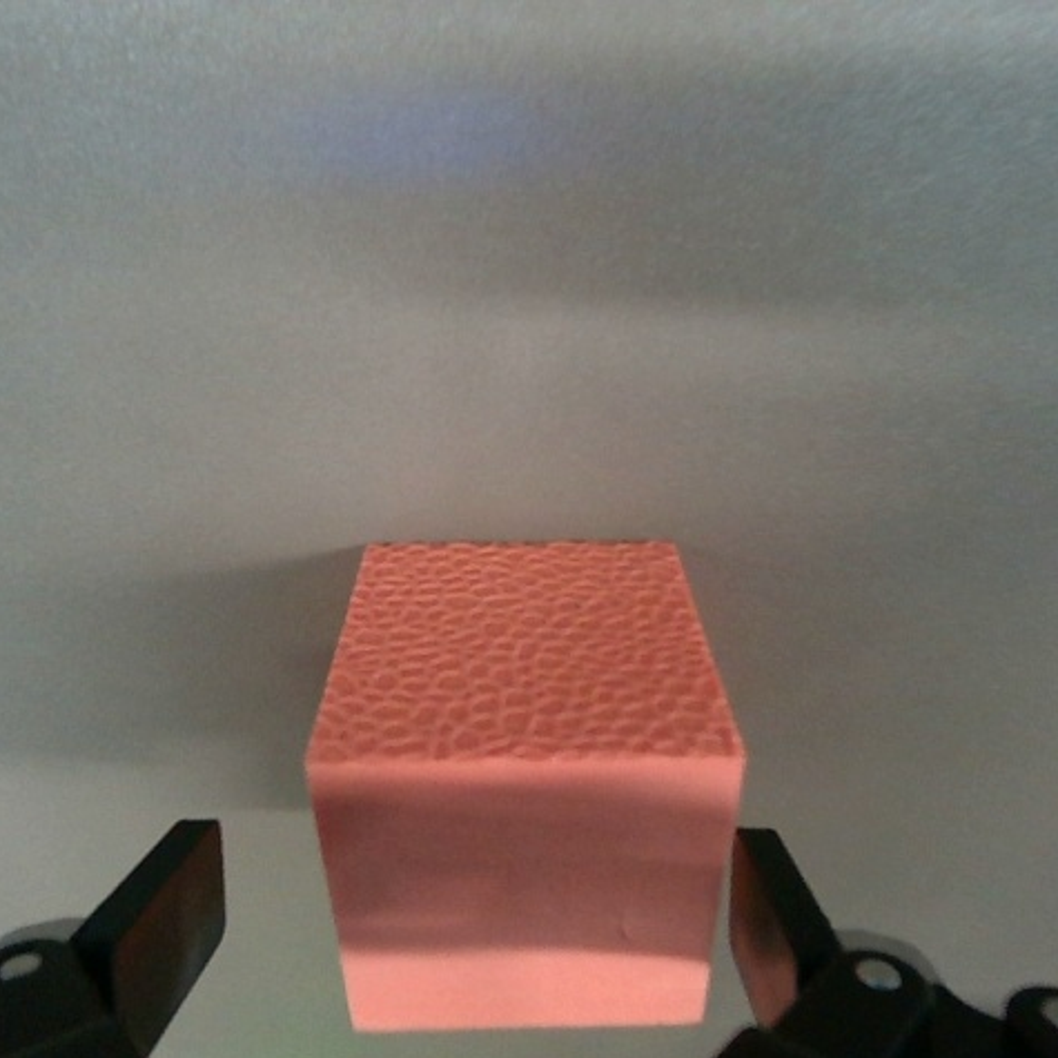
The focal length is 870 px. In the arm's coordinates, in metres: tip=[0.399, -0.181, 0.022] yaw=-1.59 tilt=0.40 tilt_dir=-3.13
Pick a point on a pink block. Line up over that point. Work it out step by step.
Pink block: pixel (529, 751)
Going straight down, the gripper lands at: (478, 870)
Offset right in the image ≈ 0.010 m
Offset up in the image ≈ 0.051 m
Image right, in the arm's axes = (cos(yaw), sin(yaw)) = (cos(-1.59), sin(-1.59)) = (-0.019, -1.000)
Image up, in the arm's axes = (-sin(yaw), cos(yaw)) = (1.000, -0.019)
Move = offset right × image right + offset up × image up = 0.010 × (-0.019, -1.000) + 0.051 × (1.000, -0.019) = (0.051, -0.011) m
Target = tip + move = (0.399, -0.181) + (0.051, -0.011) = (0.450, -0.192) m
Length of the move = √(0.051² + (-0.011)²) = 0.052 m
Already lined up (within 0.02 m)? 0.052 ≥ 0.02, so no
